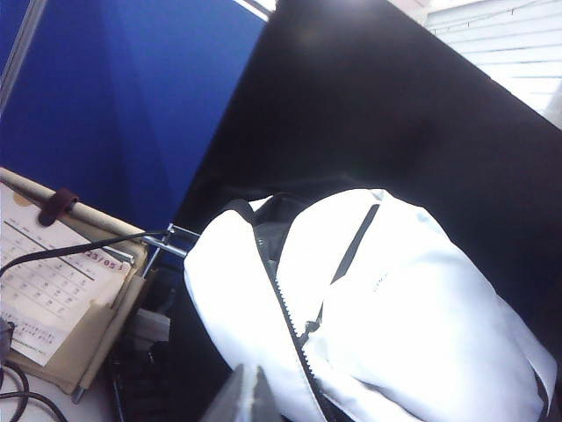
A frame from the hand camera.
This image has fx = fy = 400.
[request] Forward distance along the gripper's axis, fingertips to the zipper track seen at [286, 307] in centimeters? Digits only.
[reply] 17.4
